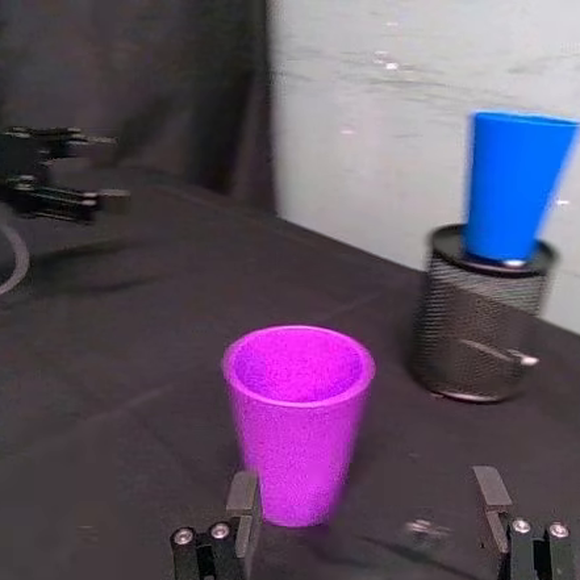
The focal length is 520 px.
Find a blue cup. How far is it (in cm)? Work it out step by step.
Position in the image: (516, 184)
Opposite edges: (467, 185), (557, 190)
Apparent size = sqrt((557 - 467)^2 + (190 - 185)^2) = 90 px
Real size: about 5.0 cm
Distance from the camera = focal length * real size / apparent size = 520 * 5.0 / 90 = 28.9 cm
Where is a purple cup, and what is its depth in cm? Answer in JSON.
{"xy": [299, 421], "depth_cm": 20.5}
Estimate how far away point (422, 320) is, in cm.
35.4
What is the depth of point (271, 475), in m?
0.227
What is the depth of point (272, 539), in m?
0.241
